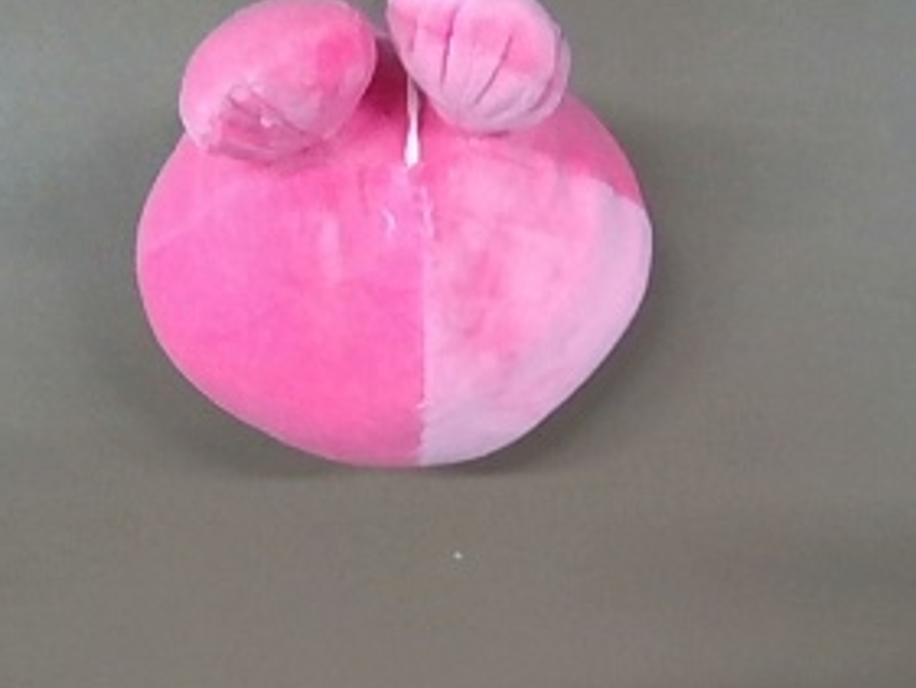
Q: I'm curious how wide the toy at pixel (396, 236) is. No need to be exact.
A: 0.17 m
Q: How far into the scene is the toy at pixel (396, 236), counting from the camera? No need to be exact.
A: 0.40 m
